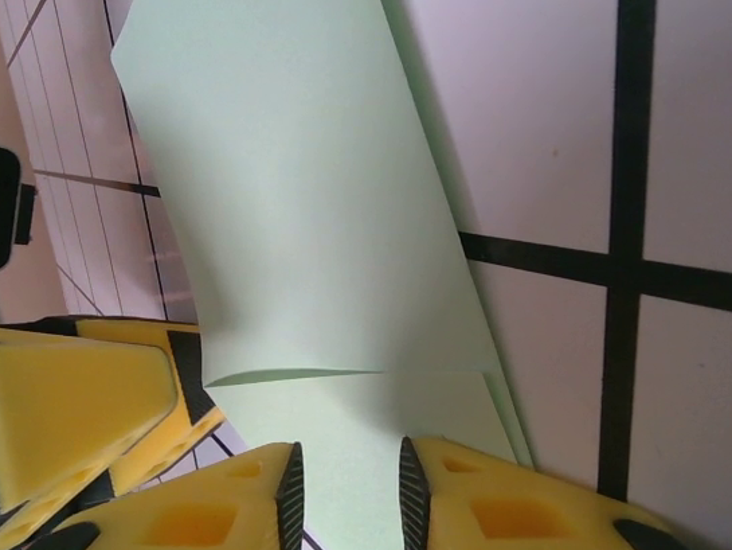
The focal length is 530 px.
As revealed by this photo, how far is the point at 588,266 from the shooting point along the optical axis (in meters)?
0.066

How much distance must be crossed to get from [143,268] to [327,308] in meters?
0.169

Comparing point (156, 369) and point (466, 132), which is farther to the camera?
point (156, 369)

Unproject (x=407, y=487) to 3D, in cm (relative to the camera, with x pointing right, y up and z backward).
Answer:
(0.7, -3.6, -9.0)

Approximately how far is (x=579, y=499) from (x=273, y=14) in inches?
3.78

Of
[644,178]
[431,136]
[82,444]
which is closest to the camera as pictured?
[644,178]

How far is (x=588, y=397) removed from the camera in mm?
70

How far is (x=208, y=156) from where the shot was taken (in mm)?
132

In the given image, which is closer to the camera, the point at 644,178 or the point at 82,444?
the point at 644,178

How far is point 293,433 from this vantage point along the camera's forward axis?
0.433 ft

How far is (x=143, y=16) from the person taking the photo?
143mm

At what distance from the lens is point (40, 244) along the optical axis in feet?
1.849

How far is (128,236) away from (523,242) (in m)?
0.230

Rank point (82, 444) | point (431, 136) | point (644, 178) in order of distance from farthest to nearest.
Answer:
1. point (82, 444)
2. point (431, 136)
3. point (644, 178)

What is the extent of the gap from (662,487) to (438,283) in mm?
40

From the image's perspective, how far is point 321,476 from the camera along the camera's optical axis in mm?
132

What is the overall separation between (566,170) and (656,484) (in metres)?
0.040

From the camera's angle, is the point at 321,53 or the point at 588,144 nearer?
the point at 588,144

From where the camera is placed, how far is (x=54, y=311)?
58.6 centimetres

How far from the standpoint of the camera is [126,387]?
0.116 metres

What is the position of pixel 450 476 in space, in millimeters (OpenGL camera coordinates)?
(12, -28, -75)

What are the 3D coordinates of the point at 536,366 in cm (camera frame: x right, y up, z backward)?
(2.4, -1.3, -7.6)

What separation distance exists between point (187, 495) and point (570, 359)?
0.178 ft
